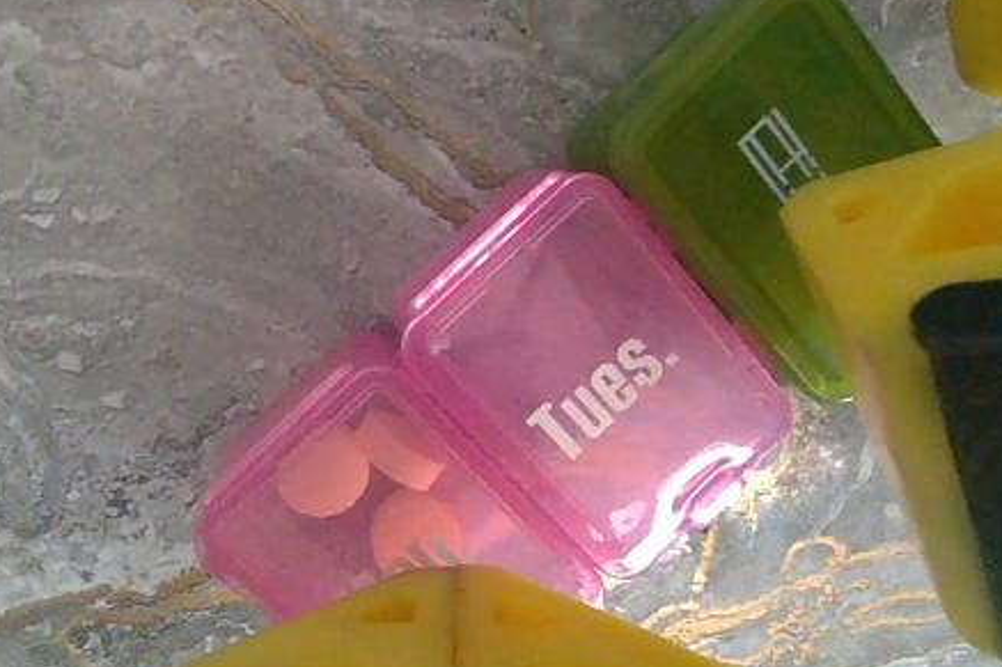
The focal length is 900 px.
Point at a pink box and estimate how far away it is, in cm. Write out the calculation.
Position in the image: (562, 416)
Edges: (374, 334), (600, 578)
Size in the image = √((600 - 374)² + (578 - 334)²) = 333 px
Physical size ≈ 3.7 cm
Depth = focal length · physical size / size in the image = 900 · 3.7 / 333 = 10.0 cm
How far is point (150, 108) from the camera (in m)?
0.104
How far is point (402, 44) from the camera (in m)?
0.108
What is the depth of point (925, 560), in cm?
6.9
